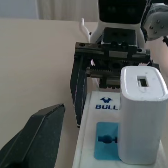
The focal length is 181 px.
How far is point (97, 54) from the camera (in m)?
0.19
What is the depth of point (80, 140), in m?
0.12
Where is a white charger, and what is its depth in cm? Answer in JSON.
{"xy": [141, 119], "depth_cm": 9.3}
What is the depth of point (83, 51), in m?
0.18
